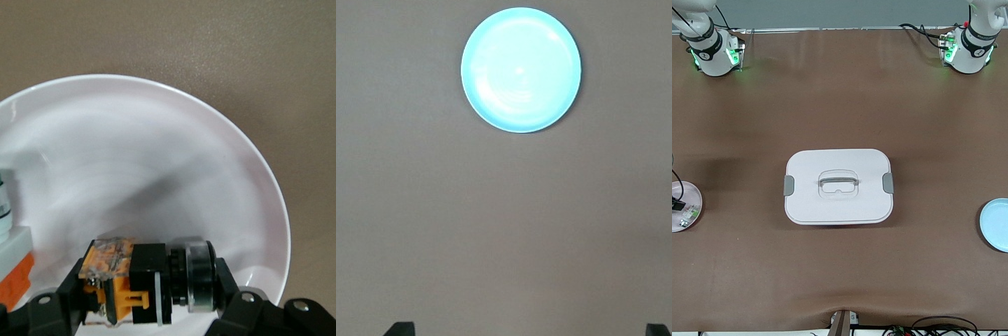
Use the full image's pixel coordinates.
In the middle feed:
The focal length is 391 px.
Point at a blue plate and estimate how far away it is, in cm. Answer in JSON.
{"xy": [521, 70], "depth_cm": 60.5}
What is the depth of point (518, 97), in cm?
61.4
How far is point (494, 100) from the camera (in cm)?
61.5
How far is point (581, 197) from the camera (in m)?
0.643
